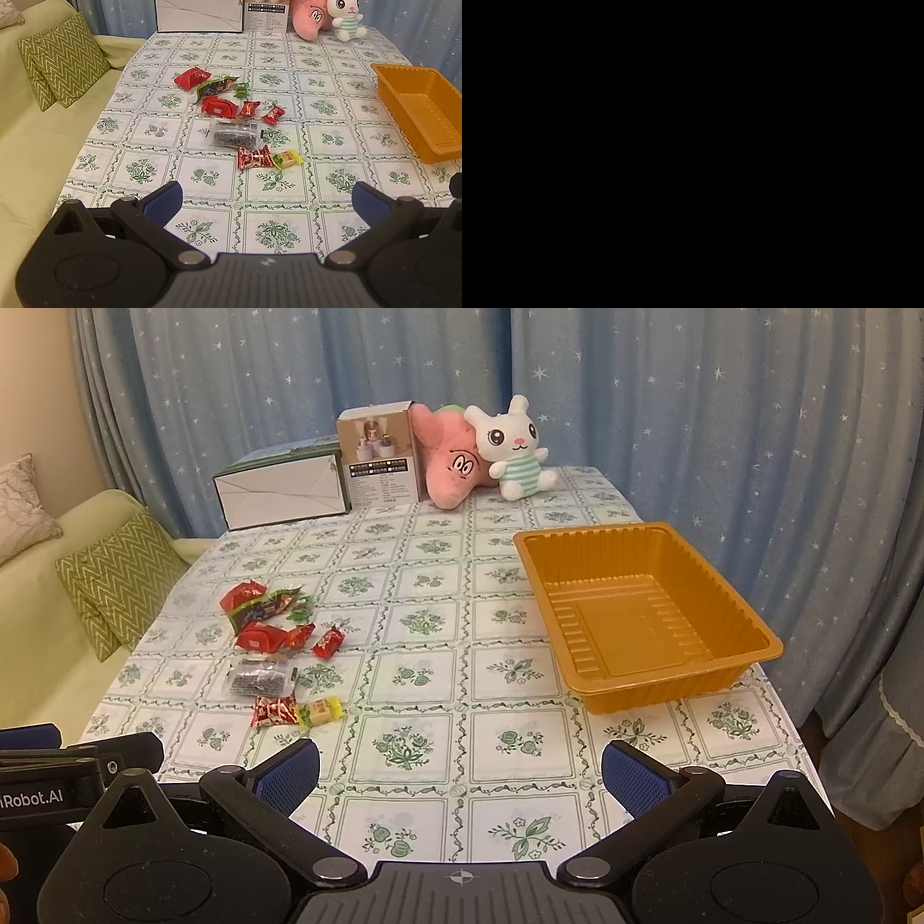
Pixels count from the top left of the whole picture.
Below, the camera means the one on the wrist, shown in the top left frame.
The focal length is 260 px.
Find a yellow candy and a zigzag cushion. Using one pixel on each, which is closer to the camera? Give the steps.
Yellow candy: at (288, 159), depth ≈ 38.0 cm
Zigzag cushion: at (63, 65), depth ≈ 90.4 cm
Depths: 38.0 < 90.4
Closer to the camera: yellow candy
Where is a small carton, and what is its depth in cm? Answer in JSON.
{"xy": [267, 0], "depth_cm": 70.8}
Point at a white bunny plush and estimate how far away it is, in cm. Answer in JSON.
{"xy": [347, 13], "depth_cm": 70.8}
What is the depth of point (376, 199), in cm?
10.4
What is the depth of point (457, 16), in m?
0.81
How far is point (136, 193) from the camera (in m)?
0.32
